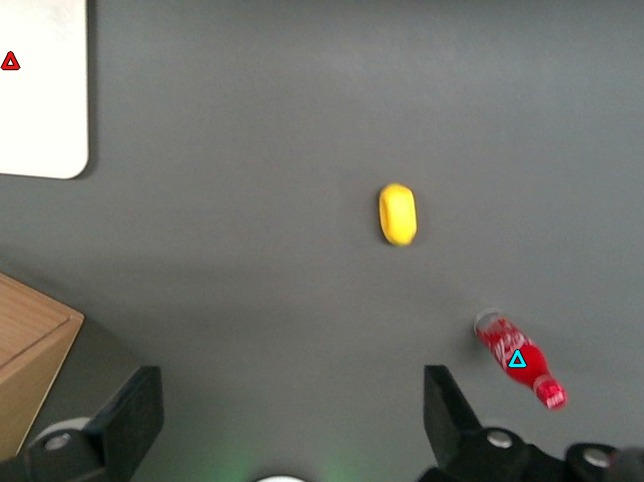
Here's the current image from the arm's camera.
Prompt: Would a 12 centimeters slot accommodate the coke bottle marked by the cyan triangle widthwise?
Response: yes

